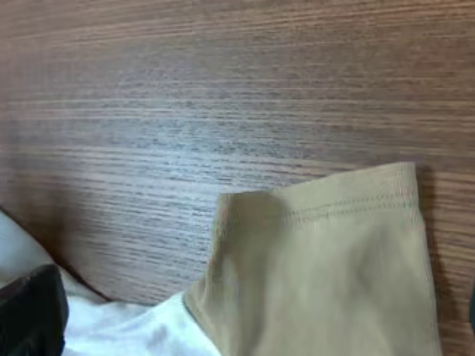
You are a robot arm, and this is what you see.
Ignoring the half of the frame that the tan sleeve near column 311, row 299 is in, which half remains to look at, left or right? left
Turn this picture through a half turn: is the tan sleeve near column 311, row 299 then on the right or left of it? left
